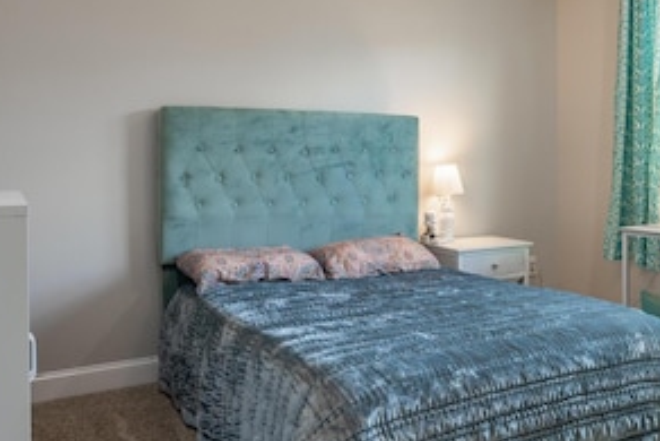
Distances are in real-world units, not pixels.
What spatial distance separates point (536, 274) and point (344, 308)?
7.78 ft

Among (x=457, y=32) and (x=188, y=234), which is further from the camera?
(x=457, y=32)

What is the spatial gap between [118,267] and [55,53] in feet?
3.37

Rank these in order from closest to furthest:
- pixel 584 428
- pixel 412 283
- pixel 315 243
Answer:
pixel 584 428, pixel 412 283, pixel 315 243

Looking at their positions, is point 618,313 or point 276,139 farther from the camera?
point 276,139

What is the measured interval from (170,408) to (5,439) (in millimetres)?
1652

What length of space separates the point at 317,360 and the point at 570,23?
11.3 ft

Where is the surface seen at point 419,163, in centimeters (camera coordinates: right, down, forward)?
(56, -35, 435)

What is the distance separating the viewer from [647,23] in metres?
3.86

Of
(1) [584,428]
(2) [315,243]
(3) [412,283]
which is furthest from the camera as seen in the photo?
(2) [315,243]

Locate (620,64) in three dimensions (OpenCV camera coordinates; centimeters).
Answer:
(176, -95, 406)

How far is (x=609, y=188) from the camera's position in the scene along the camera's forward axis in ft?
14.4

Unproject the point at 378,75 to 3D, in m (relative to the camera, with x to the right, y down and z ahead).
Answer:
(0.30, -0.86, 4.18)

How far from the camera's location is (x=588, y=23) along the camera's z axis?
4459 mm

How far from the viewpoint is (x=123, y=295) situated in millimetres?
3691

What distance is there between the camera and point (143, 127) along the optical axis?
12.1 feet

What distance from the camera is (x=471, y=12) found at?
4.44 metres

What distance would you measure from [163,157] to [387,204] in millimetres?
1236

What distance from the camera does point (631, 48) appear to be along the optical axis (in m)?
3.99

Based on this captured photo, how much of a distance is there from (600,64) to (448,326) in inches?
108

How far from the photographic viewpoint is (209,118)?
12.0 feet

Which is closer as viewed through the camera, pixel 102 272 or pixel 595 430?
pixel 595 430

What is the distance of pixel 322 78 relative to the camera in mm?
4036
